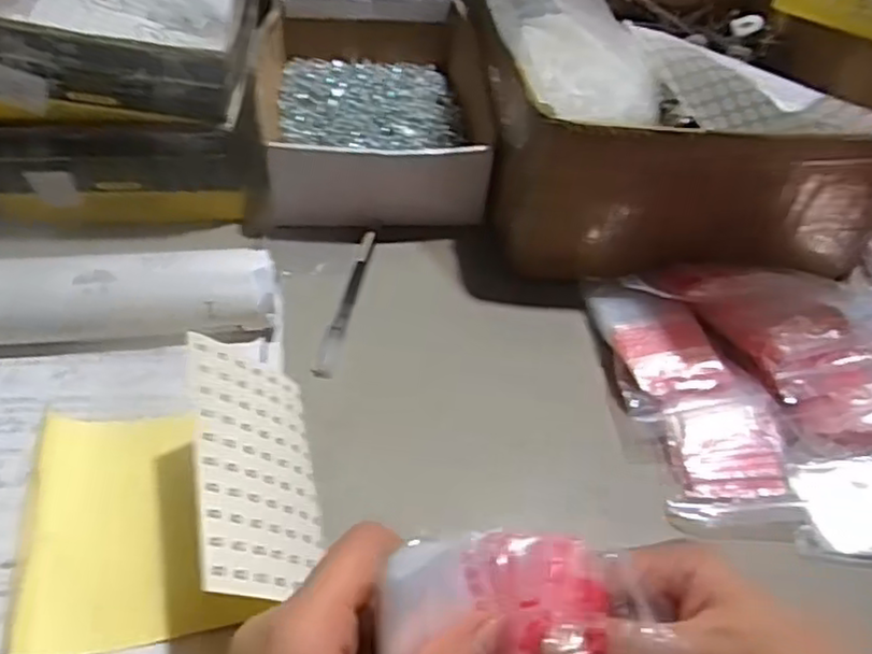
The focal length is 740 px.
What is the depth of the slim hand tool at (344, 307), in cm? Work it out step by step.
Opposite edges: (375, 232), (319, 378)
True span across the view ≈ 10.1 cm
Span in pixels = sqrt((375 - 319)^2 + (378 - 232)^2) = 156 px
Depth = focal length * true span / span in pixels = 740 * 10.1 / 156 = 47.9 cm
